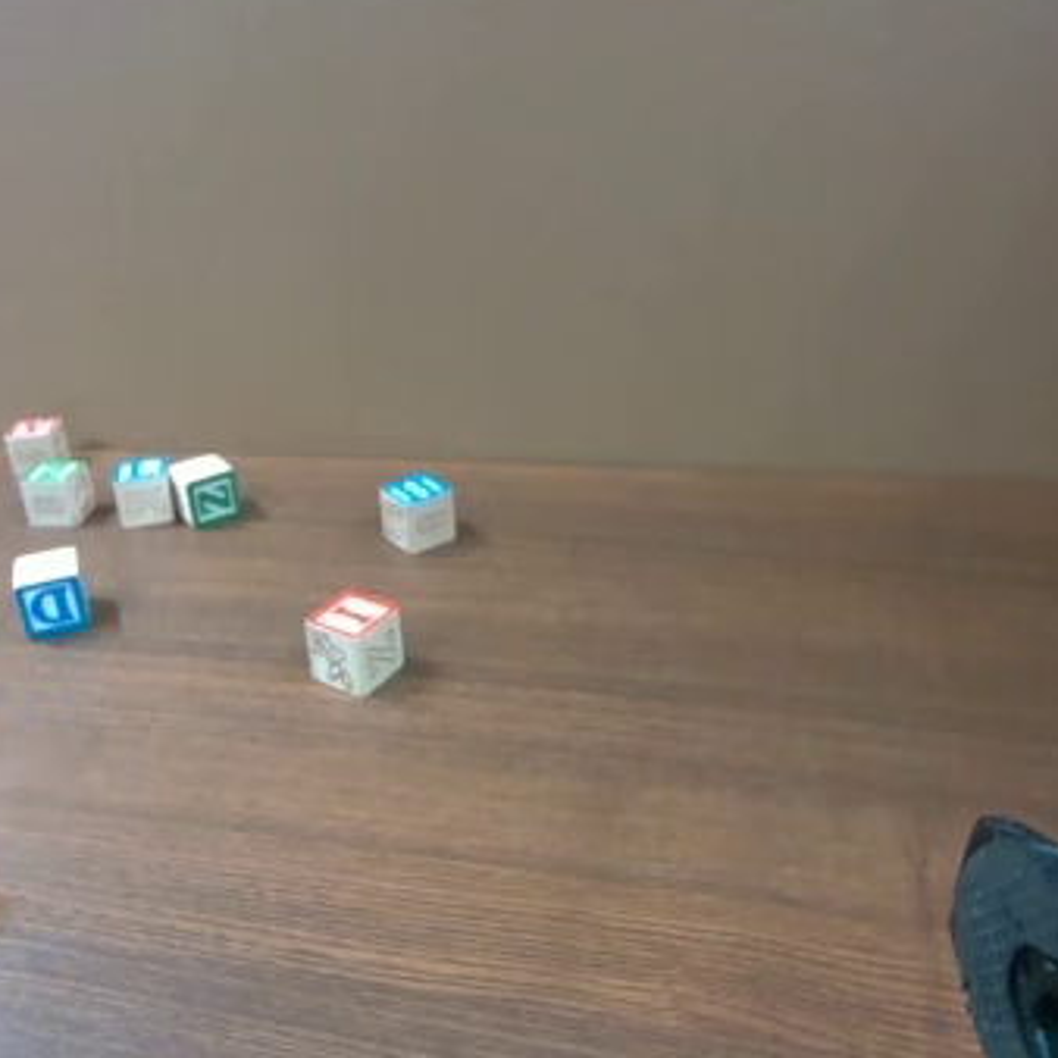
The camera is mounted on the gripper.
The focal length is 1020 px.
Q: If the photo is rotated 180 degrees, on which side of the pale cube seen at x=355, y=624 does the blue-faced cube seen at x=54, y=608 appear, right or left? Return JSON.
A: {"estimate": "right"}
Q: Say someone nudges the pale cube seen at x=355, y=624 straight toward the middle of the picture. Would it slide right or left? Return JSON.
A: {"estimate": "right"}
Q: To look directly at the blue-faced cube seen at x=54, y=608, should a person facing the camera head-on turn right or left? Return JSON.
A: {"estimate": "right"}
